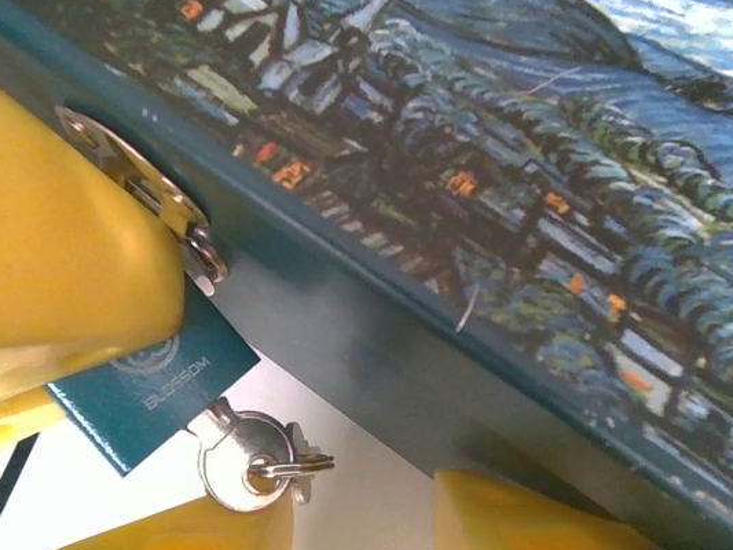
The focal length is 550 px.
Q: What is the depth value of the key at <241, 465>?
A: about 7.4 cm
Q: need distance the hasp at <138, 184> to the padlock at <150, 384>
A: about 2.6 cm
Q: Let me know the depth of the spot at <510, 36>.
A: about 6.9 cm
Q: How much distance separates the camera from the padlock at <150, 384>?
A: about 6.9 cm
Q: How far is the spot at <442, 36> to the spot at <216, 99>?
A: about 2.9 cm
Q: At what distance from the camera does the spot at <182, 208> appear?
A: about 6.9 cm
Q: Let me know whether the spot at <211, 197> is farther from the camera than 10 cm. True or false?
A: false
